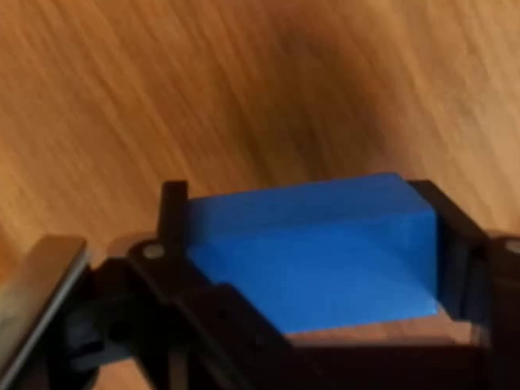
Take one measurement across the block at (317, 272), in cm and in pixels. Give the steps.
Actual size ≈ 3.7 cm
Edge pixels: (307, 184), (324, 329)
Apparent size = √((324 - 307)² + (329 - 184)²) = 146 px
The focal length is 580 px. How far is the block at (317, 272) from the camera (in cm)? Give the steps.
Depth = focal length · actual size / apparent size = 580 · 3.7 / 146 = 14.7 cm
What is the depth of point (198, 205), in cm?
15.1
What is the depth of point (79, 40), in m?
0.177
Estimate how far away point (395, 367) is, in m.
0.090
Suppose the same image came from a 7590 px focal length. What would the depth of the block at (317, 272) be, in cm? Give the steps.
Depth = focal length · actual size / apparent size = 7590 · 3.7 / 146 = 192.3 cm
